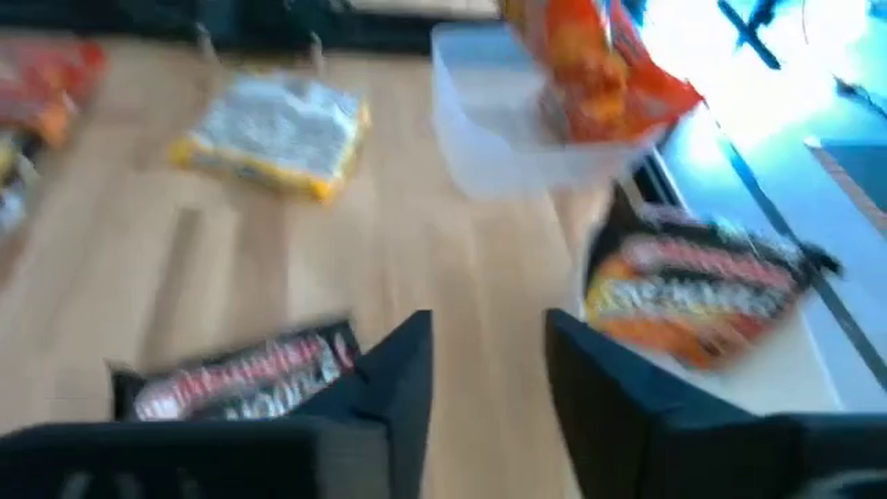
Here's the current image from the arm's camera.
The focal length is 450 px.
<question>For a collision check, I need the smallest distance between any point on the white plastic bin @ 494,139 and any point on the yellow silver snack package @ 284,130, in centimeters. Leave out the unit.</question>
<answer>5.6</answer>
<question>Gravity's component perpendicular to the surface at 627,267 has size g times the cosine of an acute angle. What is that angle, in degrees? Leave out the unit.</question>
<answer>77</answer>
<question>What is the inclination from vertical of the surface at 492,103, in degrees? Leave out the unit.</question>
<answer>89</answer>
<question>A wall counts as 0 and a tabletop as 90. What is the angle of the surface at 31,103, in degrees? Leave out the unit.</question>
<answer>82</answer>
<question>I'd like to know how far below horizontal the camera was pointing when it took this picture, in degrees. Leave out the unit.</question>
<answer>54</answer>
